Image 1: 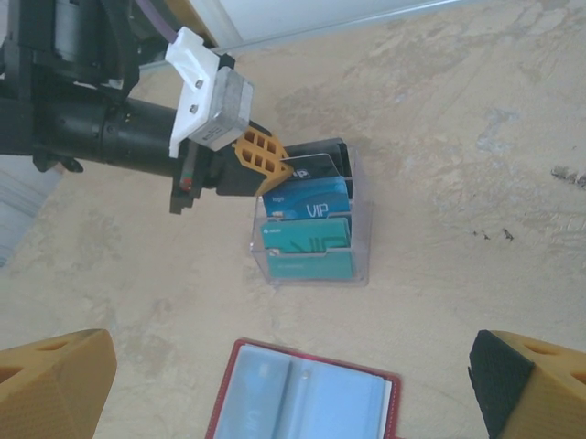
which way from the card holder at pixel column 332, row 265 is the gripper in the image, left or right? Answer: left
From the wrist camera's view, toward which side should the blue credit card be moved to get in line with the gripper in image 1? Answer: left
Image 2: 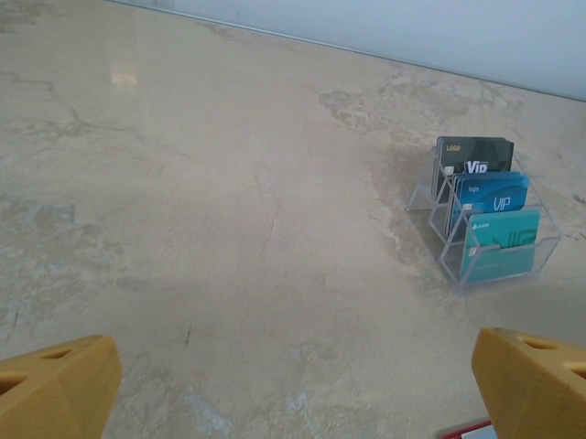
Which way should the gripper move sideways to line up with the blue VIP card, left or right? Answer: right
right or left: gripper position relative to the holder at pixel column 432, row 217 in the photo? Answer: left
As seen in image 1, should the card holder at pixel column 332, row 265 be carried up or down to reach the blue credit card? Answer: up
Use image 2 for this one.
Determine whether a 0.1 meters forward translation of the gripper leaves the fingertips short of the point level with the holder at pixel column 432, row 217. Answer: yep
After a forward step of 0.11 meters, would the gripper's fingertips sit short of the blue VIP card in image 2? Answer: yep
